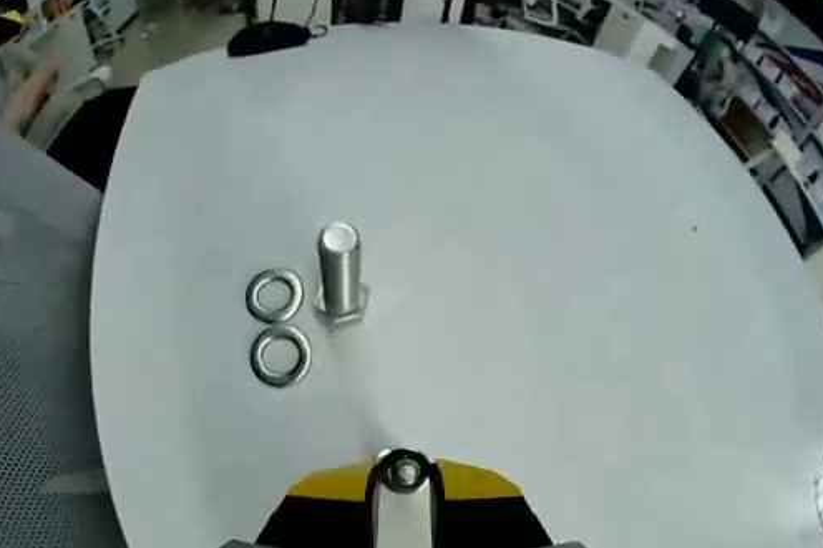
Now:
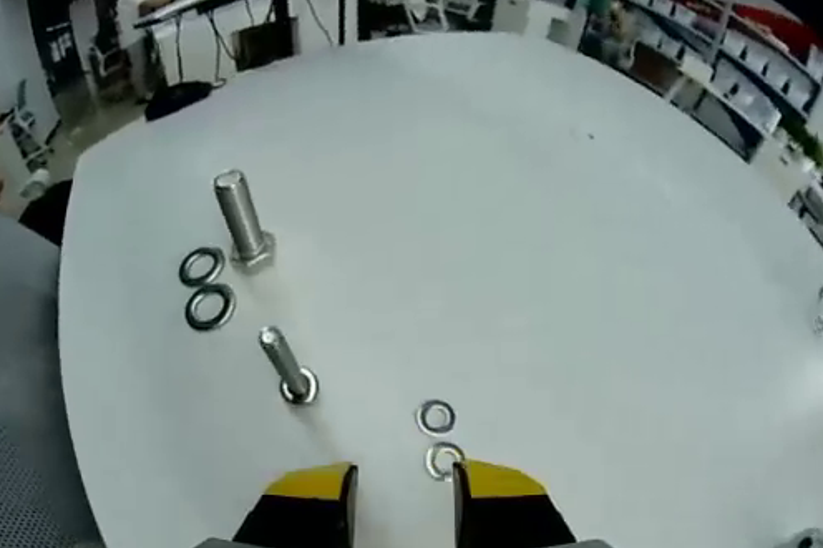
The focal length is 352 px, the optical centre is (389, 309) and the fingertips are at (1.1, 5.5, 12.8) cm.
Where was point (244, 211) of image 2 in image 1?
[348, 276]
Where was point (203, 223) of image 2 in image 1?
[280, 230]
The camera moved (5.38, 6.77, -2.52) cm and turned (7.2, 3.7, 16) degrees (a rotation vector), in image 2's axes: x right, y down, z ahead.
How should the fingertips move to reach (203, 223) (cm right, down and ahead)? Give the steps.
In image 1: (280, 230)
Lens distortion: too large to triangulate
Depth ≈ 24.5 cm
Right of the camera ≈ -14.8 cm
Down from the camera ≈ -6.9 cm
Offset = (right, down, depth) - fingertips = (-14.8, -6.9, 24.5) - (1.1, 5.5, 12.8) = (-15.9, -12.4, 11.7) cm
Between the fingers? no
